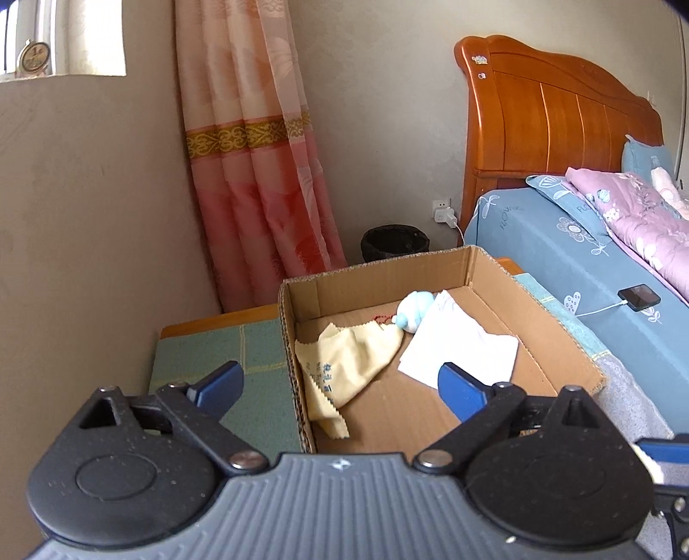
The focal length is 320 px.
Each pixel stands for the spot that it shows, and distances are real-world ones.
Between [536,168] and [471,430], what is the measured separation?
133.4cm

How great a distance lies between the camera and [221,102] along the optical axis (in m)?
0.57

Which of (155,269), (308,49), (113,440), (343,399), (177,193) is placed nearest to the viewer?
(113,440)

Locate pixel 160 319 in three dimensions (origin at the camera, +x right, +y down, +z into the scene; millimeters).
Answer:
(-262, 43, 414)

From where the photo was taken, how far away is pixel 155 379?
0.33m

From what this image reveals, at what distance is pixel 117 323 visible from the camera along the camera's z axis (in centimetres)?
28.9

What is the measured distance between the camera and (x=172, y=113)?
1.743 feet

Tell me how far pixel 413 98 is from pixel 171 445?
4.071 feet

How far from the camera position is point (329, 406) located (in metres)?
0.24

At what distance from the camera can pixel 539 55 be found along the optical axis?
866 mm

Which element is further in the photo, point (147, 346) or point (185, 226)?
point (185, 226)

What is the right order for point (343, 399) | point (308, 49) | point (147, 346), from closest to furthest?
point (343, 399) → point (147, 346) → point (308, 49)

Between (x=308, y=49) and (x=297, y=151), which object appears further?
(x=308, y=49)

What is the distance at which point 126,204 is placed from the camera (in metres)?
0.34

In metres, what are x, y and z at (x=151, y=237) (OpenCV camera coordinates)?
(-0.286, -0.079, 0.422)

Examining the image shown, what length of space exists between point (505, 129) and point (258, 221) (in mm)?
932

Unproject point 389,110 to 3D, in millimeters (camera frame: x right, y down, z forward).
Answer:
(177, -646, 1024)

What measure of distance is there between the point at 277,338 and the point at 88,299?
222 mm

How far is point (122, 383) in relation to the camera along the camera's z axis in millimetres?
272

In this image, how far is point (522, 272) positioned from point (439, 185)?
2.875ft

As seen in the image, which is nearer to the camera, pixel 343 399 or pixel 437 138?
pixel 343 399

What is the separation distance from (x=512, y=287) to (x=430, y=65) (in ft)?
3.41

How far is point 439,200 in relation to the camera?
50.03 inches
